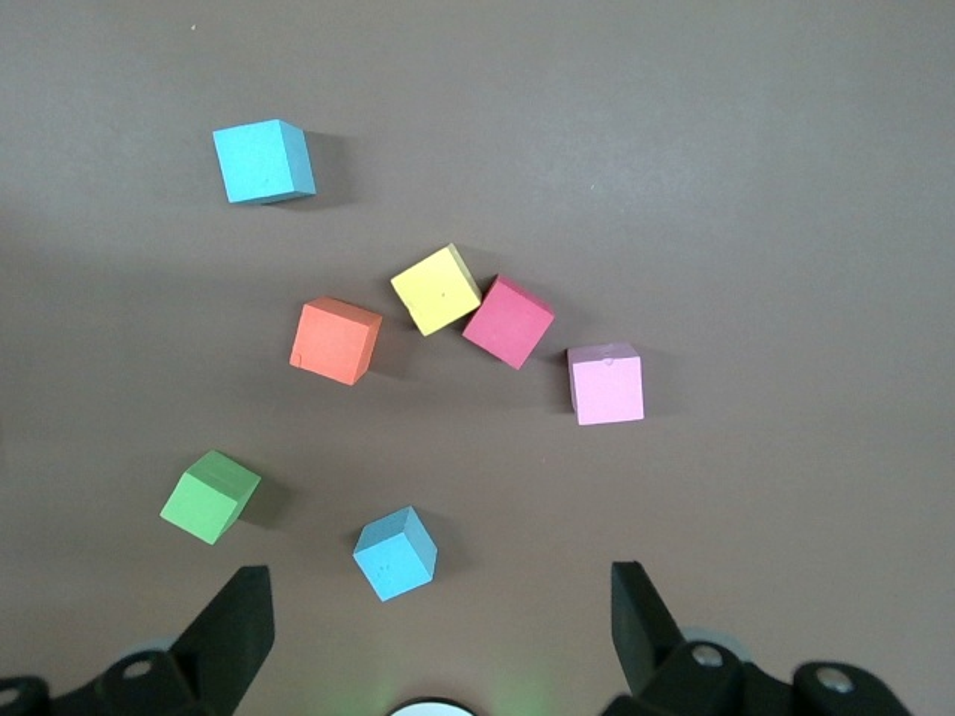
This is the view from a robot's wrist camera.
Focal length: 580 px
A tray lid slides in from the camera's right side. Which is hidden first: the purple block located at (605, 372) or the orange block located at (336, 336)?
the purple block
If grasping right here misses the purple block located at (605, 372), was the gripper too far to the right or left in the camera view?
left
